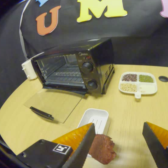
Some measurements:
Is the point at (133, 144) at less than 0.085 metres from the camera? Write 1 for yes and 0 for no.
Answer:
0
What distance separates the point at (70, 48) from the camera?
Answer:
0.34 metres
